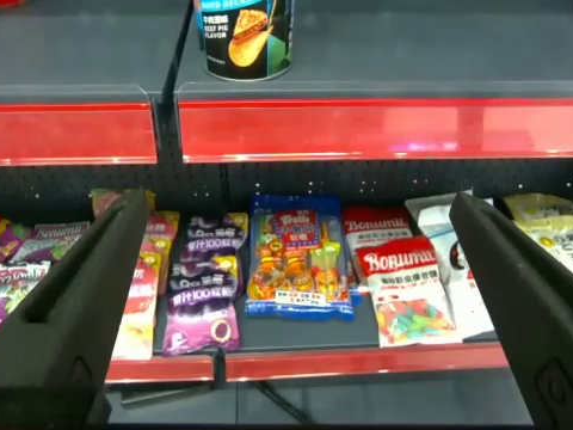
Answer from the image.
Relative to the camera, the surface at (241, 26) sits at a depth of 26.5 cm.
Between the surface at (160, 317) and the surface at (386, 62), the nearer to the camera turns out to be the surface at (386, 62).
Measured from the camera, the surface at (566, 87) is 29.6 cm away.
Looking at the surface at (425, 121) and the surface at (192, 22), what sits nearer the lens is the surface at (425, 121).
